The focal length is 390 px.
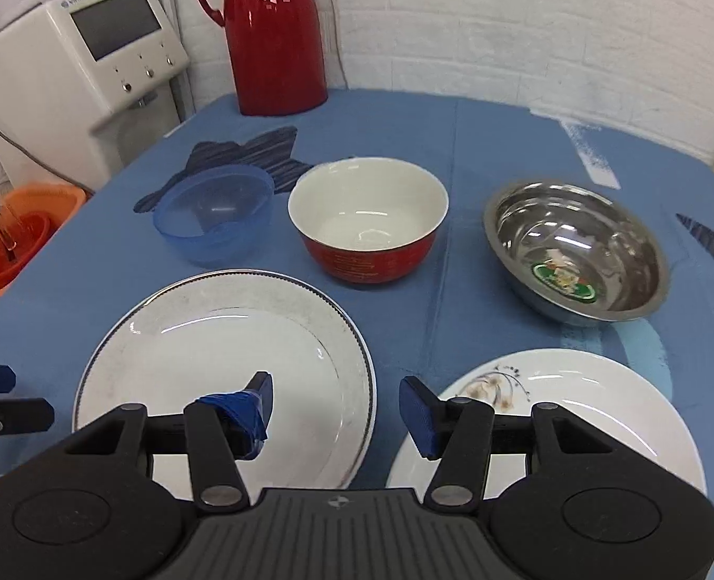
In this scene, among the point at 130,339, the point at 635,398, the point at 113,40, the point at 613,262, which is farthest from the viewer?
the point at 113,40

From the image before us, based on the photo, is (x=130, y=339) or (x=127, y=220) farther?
(x=127, y=220)

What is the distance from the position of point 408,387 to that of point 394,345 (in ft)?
0.397

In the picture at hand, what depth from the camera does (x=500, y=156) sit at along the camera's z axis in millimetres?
405

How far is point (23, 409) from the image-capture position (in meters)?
0.136

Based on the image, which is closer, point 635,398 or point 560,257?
point 635,398

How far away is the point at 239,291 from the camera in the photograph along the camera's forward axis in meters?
0.246

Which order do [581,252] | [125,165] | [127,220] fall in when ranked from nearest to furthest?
[581,252] < [127,220] < [125,165]

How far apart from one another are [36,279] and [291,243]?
0.905 ft

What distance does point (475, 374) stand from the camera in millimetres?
192

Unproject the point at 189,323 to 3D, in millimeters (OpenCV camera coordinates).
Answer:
(-110, 22, 242)

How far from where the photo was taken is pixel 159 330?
0.773 ft

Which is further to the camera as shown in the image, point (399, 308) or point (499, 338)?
point (399, 308)

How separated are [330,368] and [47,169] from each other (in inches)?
27.52

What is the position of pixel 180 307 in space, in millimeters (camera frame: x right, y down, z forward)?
(-117, 12, 242)

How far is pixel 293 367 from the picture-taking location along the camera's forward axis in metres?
0.223

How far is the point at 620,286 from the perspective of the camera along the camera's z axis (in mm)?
241

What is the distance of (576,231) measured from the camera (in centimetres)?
27.4

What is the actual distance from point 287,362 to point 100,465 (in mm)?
170

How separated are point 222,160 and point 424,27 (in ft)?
1.150

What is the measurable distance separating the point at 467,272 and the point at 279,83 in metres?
0.385

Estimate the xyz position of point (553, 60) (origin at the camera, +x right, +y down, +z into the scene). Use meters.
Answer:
(0.293, -0.334, 0.453)

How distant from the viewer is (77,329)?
0.849 feet
